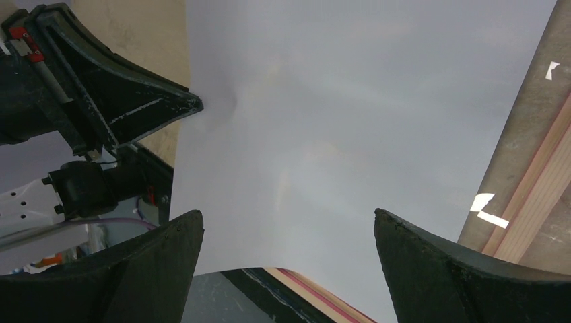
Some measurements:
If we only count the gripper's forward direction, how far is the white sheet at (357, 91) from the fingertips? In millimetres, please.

About 147 millimeters

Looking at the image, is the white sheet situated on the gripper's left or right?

Right

